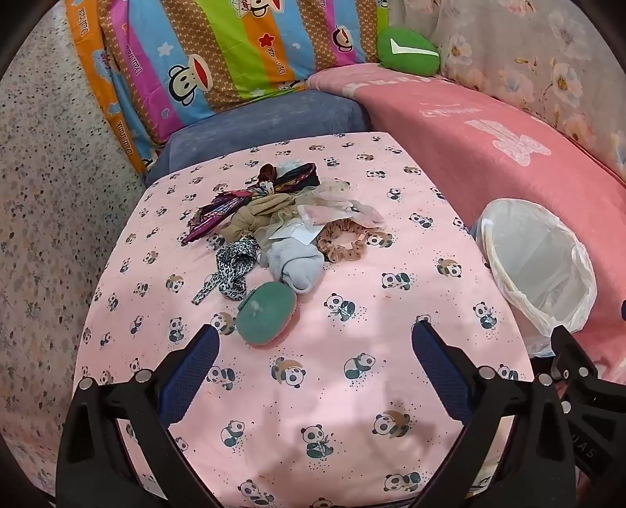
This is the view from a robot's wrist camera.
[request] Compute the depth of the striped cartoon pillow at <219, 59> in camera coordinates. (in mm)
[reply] It's about 682mm away.
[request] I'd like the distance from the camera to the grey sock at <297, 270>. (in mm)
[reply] Looks like 262mm.
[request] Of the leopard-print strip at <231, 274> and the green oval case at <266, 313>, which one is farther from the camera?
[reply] The leopard-print strip, it's more distant.
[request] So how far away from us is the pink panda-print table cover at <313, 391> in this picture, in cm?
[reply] Looks like 21.1cm.
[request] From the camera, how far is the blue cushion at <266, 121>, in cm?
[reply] Roughly 72.1cm from the viewpoint.
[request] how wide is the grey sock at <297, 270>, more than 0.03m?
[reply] yes
